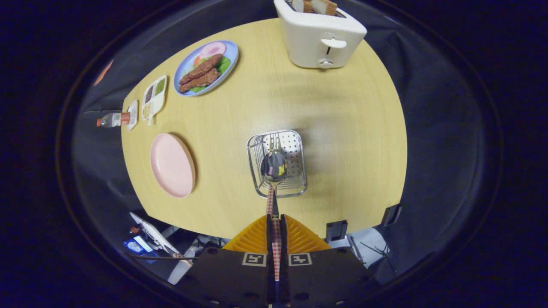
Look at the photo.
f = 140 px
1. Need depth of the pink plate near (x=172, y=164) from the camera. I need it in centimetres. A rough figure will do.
About 33 cm.
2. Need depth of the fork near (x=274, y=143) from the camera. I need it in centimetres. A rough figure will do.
About 27 cm.
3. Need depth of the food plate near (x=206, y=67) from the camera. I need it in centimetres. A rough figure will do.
About 22 cm.
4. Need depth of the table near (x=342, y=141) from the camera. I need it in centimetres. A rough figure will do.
About 28 cm.
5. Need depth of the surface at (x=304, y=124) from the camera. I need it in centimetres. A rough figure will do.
About 28 cm.
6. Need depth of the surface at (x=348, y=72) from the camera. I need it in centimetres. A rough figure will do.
About 24 cm.
